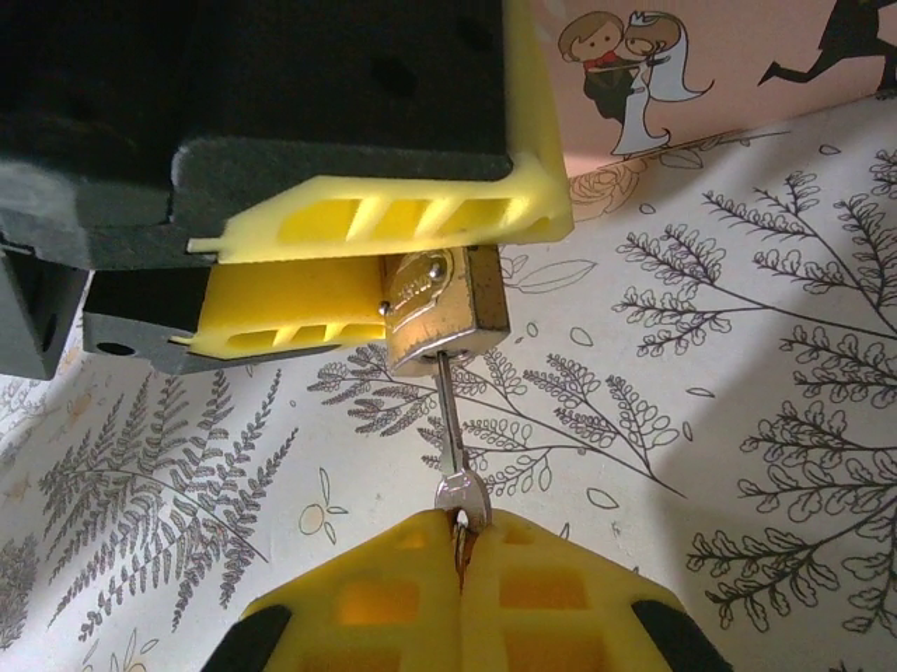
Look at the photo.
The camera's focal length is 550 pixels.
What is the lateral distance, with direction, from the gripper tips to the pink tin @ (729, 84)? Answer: Right by 6.1 cm
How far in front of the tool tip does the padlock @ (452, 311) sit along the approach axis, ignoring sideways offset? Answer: 1.4 cm
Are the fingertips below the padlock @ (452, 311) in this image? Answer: Yes
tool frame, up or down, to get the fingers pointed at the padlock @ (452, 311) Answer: Up
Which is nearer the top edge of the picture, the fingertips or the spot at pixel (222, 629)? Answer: The fingertips
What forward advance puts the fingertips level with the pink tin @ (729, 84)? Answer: 6.2 cm
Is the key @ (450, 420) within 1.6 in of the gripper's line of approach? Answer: Yes
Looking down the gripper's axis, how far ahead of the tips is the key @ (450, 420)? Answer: 1.2 cm
